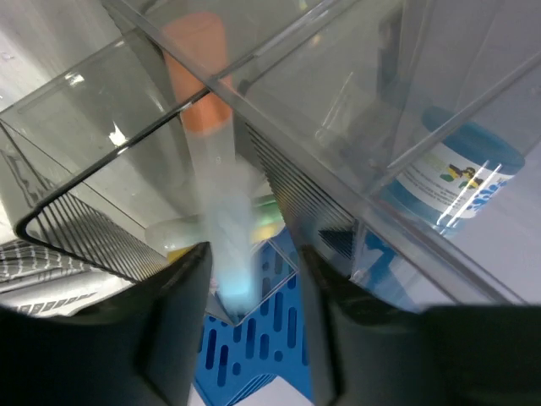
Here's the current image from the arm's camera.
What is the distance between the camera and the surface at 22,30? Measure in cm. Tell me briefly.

Close to 14.1 centimetres.

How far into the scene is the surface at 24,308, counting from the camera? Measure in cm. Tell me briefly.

About 21.7 centimetres from the camera.

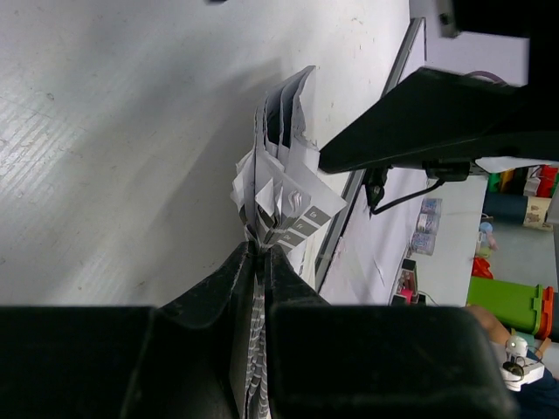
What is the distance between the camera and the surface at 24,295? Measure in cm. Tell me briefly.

Close to 13.1 centimetres.

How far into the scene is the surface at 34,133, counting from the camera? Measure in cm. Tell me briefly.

About 12.6 centimetres from the camera.

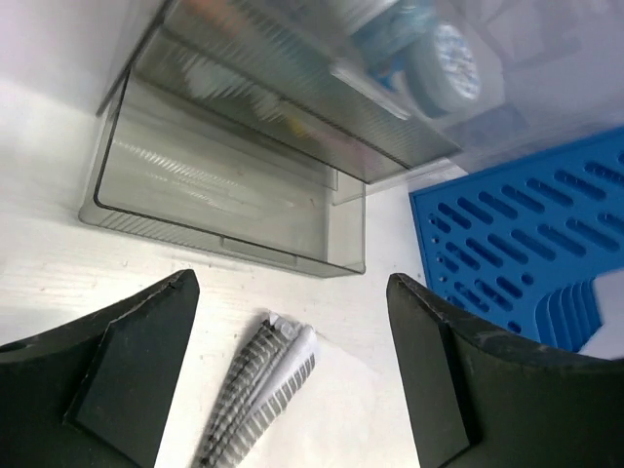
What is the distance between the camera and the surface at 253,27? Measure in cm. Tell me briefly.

Close to 21.3 centimetres.

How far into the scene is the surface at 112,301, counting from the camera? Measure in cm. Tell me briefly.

About 26.5 centimetres from the camera.

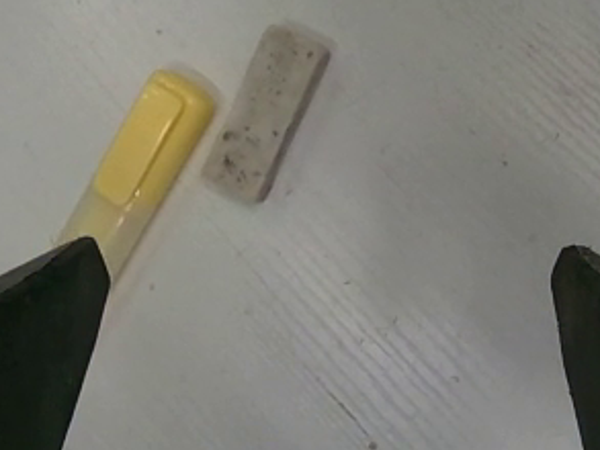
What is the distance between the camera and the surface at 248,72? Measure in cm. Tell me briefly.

Close to 25.2 centimetres.

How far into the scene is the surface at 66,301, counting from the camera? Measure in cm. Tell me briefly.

About 13.8 centimetres from the camera.

